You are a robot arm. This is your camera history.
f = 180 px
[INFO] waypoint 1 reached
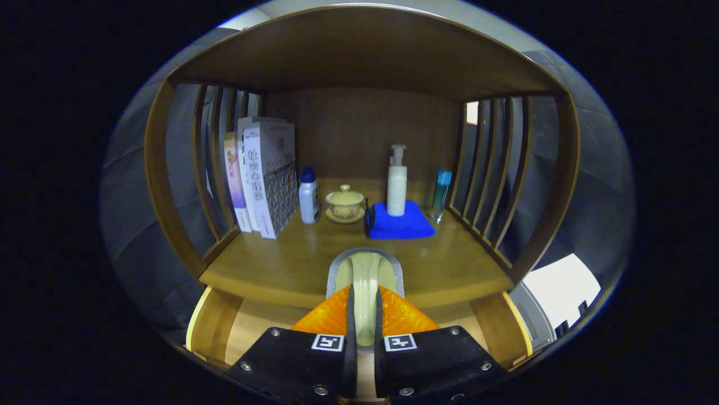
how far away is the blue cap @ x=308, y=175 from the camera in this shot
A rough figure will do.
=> 341 mm.
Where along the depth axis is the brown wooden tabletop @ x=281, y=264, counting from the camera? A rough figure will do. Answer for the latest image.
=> Estimated at 264 mm.
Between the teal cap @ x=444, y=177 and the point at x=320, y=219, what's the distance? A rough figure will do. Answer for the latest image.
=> The distance is about 296 mm.
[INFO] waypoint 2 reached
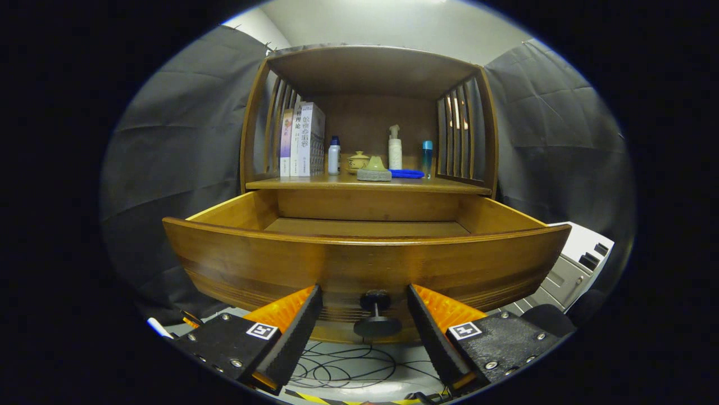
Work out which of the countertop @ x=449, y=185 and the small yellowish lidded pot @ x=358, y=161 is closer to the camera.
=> Going with the countertop.
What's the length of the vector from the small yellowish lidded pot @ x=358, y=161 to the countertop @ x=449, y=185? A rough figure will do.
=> Straight line: 282 mm.
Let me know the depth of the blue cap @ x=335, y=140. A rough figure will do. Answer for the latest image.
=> 514 mm.
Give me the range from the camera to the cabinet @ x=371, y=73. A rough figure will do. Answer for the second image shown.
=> 389 mm.
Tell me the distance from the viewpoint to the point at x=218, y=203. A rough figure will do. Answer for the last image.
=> That's 678 mm.
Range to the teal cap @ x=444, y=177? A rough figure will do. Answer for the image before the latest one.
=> About 370 mm from the camera.
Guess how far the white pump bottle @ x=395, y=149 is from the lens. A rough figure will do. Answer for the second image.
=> Roughly 550 mm.
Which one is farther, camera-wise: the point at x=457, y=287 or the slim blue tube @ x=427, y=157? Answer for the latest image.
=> That would be the slim blue tube @ x=427, y=157.
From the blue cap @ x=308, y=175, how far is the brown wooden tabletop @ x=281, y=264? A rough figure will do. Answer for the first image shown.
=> Around 196 mm.
